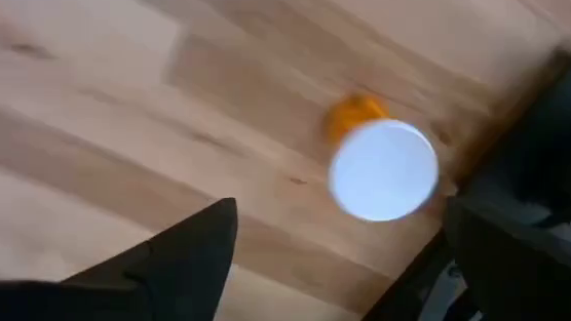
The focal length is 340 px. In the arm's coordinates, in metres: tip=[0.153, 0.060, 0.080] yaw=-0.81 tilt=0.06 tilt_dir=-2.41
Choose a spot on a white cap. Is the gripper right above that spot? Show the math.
White cap: at (383, 167)
Spot straight below the gripper: (340, 164)
Offset right in the image ≈ 0.018 m
Offset up in the image ≈ -0.002 m
Image right, in the arm's axes = (cos(yaw), sin(yaw)) = (cos(-0.81), sin(-0.81)) = (0.689, -0.724)
Image up, in the arm's axes = (-sin(yaw), cos(yaw)) = (0.724, 0.689)
Move = offset right × image right + offset up × image up = 0.018 × (0.689, -0.724) + (-0.002) × (0.724, 0.689) = (0.011, -0.014) m
Goal = tip + move = (0.153, 0.060) + (0.011, -0.014) = (0.164, 0.046) m
Length of the move = √(0.011² + (-0.014)²) = 0.018 m
Lined up (within 0.02 m)? 0.018 < 0.02, so yes
